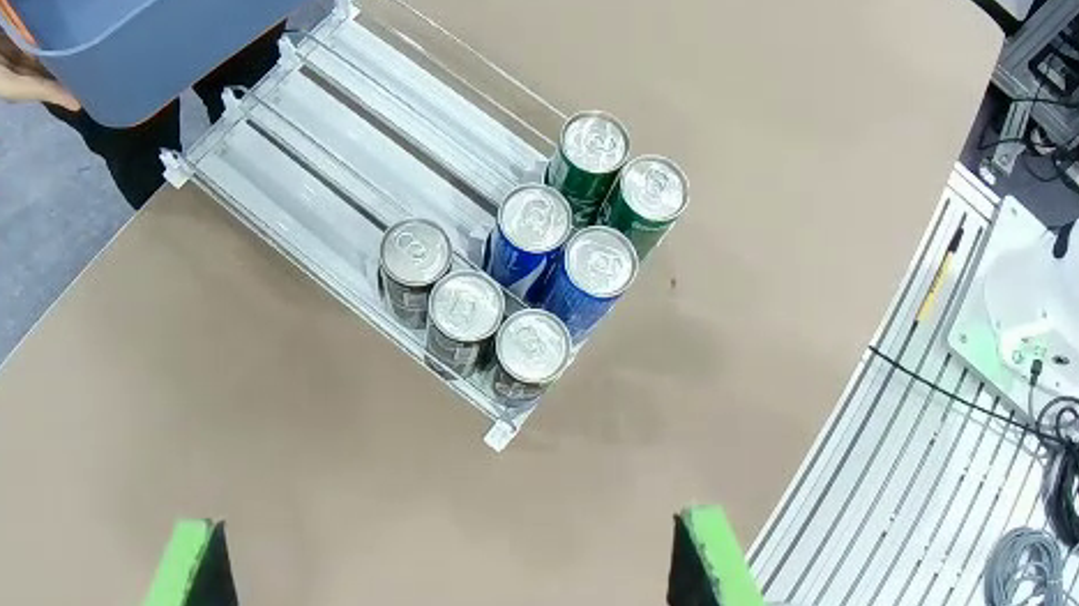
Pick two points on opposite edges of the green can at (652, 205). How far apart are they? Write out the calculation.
Physical span ≈ 4.9 cm
Endpoints: (619, 180), (674, 222)
Span in pixels = √((674 - 619)² + (222 - 180)²) = 69 px
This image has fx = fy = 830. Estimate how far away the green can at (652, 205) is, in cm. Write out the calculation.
Distance = focal length × physical span / span in pixels = 830 × 4.9 / 69 = 58.9 cm
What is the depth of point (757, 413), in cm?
67.7
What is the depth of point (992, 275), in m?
0.854
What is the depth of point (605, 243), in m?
0.563
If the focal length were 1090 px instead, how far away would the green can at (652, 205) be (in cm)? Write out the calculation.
Distance = focal length × physical span / span in pixels = 1090 × 4.9 / 69 = 77.4 cm
